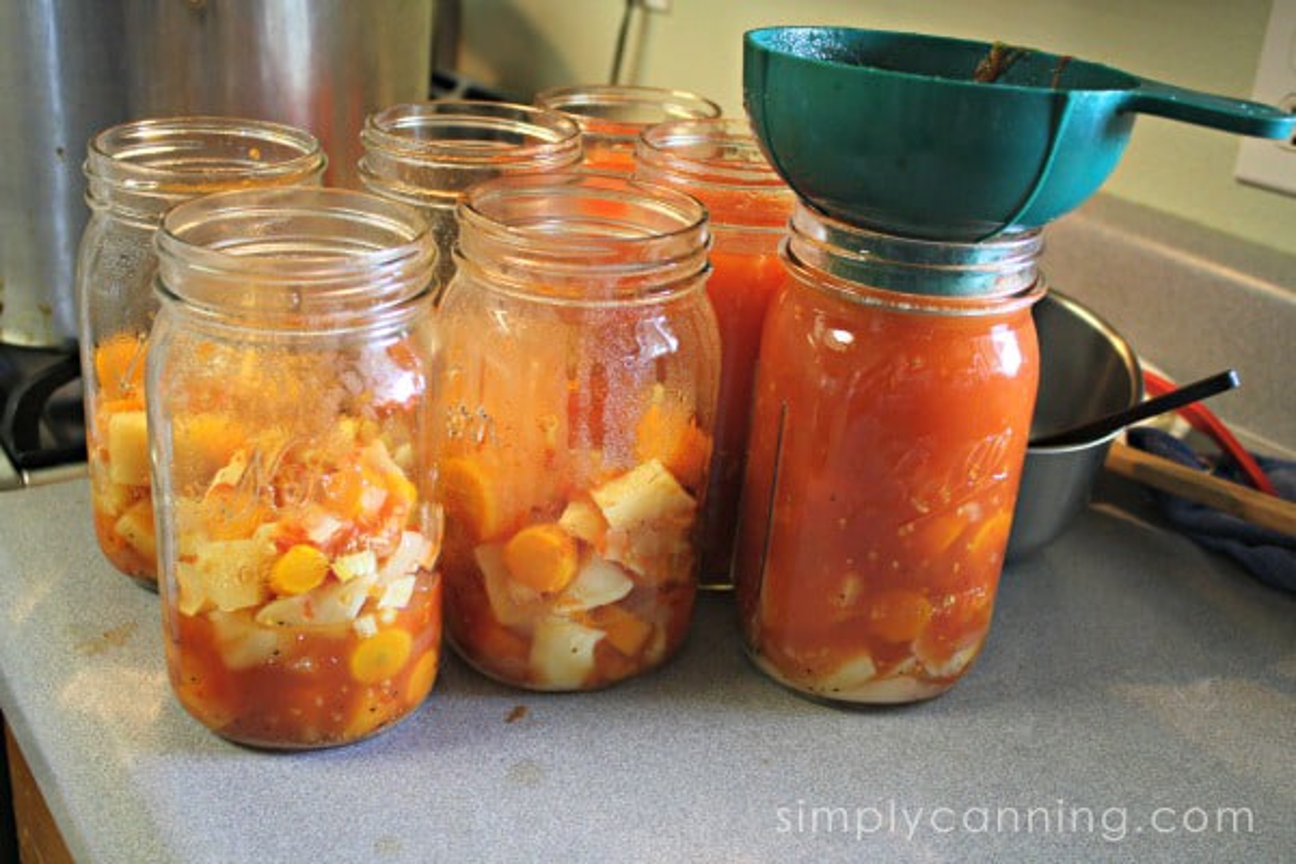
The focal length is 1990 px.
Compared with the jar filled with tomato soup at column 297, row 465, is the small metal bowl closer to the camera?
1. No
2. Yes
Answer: 1. No
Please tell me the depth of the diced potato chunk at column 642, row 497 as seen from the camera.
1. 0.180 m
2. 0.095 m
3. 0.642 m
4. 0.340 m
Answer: 3. 0.642 m
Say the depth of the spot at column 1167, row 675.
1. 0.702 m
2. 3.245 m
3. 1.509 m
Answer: 1. 0.702 m
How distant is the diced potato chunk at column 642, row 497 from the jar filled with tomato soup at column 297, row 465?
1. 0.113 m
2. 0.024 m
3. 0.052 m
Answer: 1. 0.113 m
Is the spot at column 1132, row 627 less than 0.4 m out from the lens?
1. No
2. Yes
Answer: 1. No
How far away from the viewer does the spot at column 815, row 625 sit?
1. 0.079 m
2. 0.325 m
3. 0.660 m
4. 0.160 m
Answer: 3. 0.660 m
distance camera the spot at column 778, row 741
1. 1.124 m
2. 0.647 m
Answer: 2. 0.647 m
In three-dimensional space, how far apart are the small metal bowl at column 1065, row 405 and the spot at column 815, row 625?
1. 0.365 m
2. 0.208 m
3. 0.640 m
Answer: 2. 0.208 m
